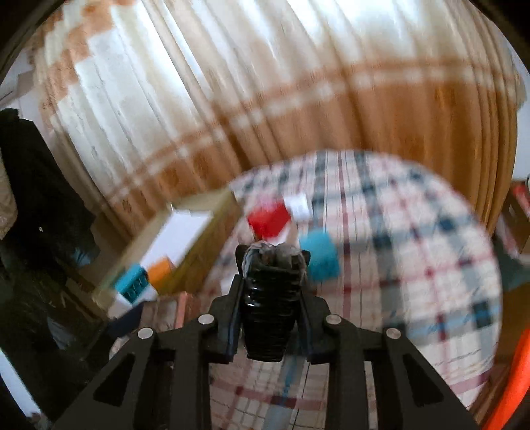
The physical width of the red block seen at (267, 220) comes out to 4.6cm.
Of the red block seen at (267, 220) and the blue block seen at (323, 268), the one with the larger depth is the red block.
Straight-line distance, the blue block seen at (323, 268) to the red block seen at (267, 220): 8.1cm.
